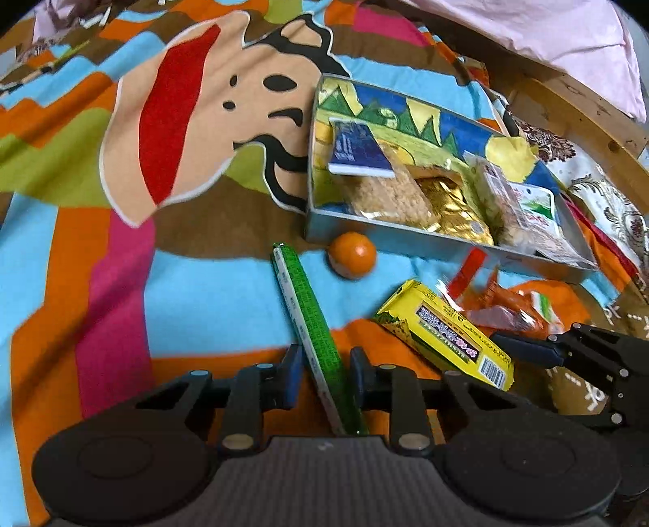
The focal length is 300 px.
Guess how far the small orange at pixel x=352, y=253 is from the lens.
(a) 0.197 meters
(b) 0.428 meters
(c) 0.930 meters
a
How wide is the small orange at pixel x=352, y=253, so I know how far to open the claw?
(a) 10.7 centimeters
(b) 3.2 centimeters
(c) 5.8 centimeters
b
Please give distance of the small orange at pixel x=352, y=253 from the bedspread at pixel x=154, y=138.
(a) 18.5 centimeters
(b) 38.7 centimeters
a
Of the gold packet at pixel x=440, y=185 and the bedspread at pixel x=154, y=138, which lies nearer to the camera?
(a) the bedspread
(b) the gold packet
a
